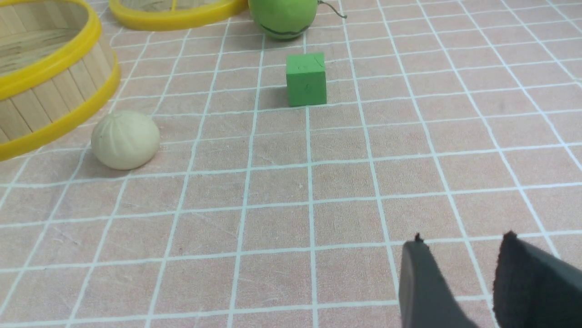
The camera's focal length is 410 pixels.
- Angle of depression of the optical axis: 43 deg
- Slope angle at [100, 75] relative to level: 88 deg
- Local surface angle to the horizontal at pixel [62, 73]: 87 deg
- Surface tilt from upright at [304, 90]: 2 deg
